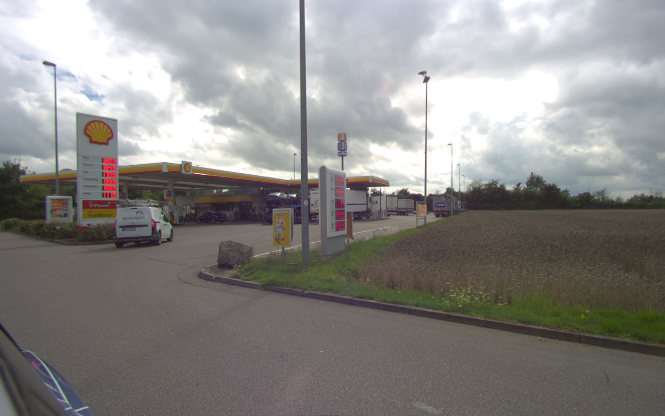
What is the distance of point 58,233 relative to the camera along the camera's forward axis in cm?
2135

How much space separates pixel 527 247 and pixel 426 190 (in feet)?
66.9

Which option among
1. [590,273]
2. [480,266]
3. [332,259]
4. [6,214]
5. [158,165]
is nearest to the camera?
[590,273]

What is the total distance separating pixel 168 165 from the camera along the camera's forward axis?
3091cm

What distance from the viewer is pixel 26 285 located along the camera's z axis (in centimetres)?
739

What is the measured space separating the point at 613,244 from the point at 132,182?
42.9 meters

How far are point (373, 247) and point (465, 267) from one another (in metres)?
4.03

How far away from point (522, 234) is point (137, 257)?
1333 centimetres

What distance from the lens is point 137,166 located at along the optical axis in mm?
31964

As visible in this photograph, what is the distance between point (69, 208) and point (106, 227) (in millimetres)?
8282

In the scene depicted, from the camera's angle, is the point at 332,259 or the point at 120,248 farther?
the point at 120,248

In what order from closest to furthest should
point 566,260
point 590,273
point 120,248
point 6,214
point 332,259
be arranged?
point 590,273 < point 566,260 < point 332,259 < point 120,248 < point 6,214

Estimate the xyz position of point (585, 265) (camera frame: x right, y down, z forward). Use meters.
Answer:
(5.05, 1.10, 6.74)

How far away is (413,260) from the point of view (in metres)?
8.33

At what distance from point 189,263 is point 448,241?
26.0ft

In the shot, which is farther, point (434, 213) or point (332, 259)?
point (434, 213)

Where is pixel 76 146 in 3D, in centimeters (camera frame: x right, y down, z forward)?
(-1437, -335, 1981)

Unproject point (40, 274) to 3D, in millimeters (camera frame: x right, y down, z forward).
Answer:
(-7177, 1644, 8656)

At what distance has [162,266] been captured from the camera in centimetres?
973

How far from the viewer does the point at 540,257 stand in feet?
26.0

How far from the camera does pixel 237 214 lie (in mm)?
53656

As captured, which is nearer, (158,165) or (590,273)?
(590,273)

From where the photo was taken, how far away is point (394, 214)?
6821cm
